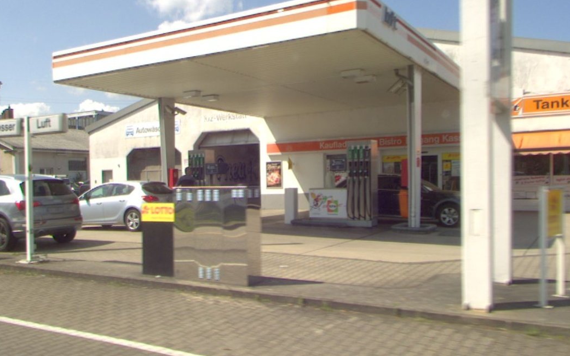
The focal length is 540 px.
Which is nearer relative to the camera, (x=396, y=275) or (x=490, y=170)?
(x=490, y=170)

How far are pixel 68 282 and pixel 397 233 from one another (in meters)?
9.30

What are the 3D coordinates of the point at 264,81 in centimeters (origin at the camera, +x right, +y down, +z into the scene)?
(-65, -278, 1626)

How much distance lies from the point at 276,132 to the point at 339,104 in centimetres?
438

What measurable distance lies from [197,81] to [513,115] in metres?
10.6

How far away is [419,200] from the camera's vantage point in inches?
584

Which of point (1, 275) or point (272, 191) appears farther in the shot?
point (272, 191)

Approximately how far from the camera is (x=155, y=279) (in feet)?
23.8

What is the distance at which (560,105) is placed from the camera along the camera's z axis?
19819 millimetres

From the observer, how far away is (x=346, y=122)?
77.6ft

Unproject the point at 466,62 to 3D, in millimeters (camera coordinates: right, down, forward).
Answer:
(1812, -1116, 5594)

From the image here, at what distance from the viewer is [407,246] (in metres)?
11.9

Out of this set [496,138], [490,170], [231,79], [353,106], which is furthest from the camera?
[353,106]

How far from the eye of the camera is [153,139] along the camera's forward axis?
28.9m

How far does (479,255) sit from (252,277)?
295 cm

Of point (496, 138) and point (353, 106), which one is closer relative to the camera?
point (496, 138)

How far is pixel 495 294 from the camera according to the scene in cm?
547

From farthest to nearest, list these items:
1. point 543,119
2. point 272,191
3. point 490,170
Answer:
point 272,191 > point 543,119 > point 490,170

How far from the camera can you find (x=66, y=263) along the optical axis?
8736 mm

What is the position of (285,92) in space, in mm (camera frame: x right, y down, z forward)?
(-31, -2761, 18333)

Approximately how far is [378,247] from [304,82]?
6.52m

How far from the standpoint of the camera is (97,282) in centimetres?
748

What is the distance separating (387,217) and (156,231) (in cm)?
1042
